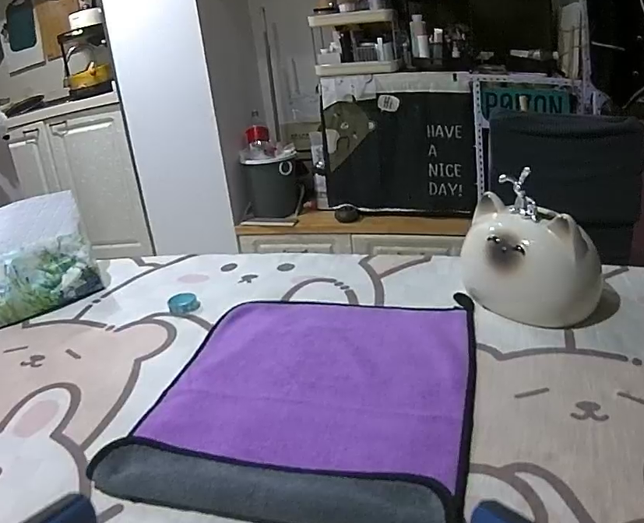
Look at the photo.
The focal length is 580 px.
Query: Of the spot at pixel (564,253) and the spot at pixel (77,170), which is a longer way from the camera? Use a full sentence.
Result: Of the two, the spot at pixel (564,253) and the spot at pixel (77,170), the farther is the spot at pixel (77,170).
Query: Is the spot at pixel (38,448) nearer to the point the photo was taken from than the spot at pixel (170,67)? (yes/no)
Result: yes
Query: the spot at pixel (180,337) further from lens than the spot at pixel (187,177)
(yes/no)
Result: no
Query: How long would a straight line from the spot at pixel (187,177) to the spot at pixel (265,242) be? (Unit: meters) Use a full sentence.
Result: The actual distance between the spot at pixel (187,177) and the spot at pixel (265,242) is close to 0.45 metres.
